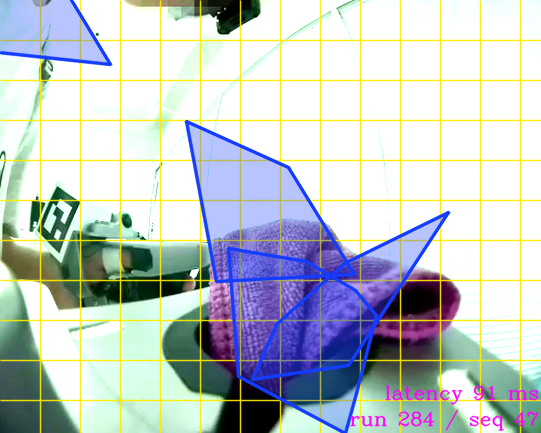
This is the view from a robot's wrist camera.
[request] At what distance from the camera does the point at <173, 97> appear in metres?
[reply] Around 2.39 metres.
